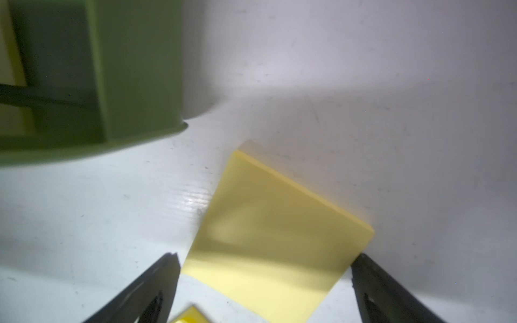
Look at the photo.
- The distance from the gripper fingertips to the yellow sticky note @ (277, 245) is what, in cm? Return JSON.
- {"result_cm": 1.3}
